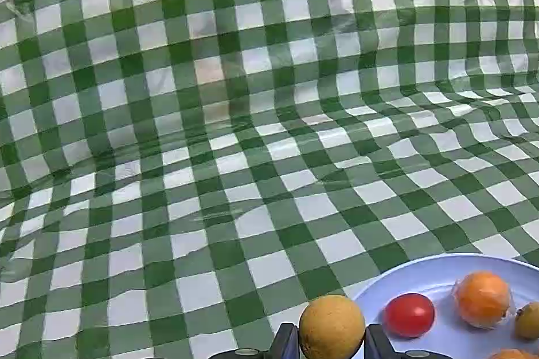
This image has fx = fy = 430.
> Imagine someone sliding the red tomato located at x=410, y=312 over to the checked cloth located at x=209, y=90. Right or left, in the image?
left
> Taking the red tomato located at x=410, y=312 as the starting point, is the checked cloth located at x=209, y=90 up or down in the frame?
up
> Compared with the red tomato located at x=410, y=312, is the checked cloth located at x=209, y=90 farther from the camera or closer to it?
farther
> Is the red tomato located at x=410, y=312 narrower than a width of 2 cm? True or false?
false
